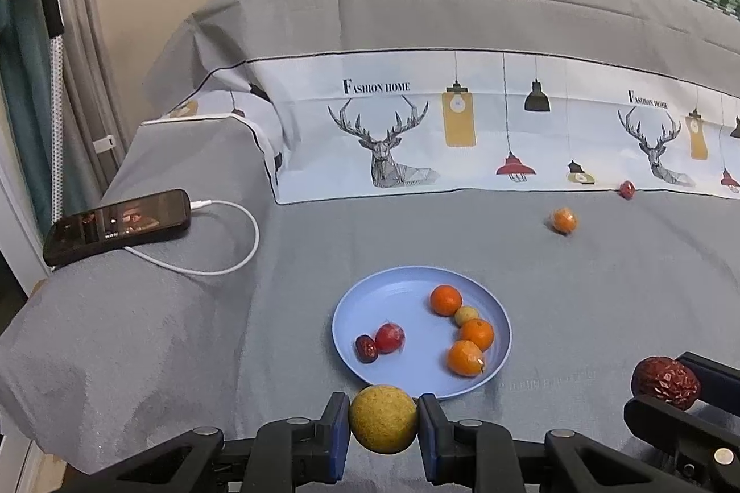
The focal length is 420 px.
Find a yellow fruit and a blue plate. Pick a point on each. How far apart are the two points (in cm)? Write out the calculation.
Yellow fruit: at (384, 413), depth ≈ 12.6 cm
Blue plate: at (396, 294), depth ≈ 52.5 cm
Offset across the image ≈ 4.4 cm
Depth offset = 52.5 − 12.6 = 39.9 cm
Total distance = √(offset across the image² + depth offset²) = √(4.4² + 39.9²) = 40.1 cm
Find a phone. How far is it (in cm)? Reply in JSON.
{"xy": [153, 218], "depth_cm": 37.1}
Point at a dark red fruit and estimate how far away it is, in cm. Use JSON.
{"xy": [665, 379], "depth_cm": 13.4}
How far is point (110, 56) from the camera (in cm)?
78.7
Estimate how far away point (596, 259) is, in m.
0.58
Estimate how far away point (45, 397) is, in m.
0.24
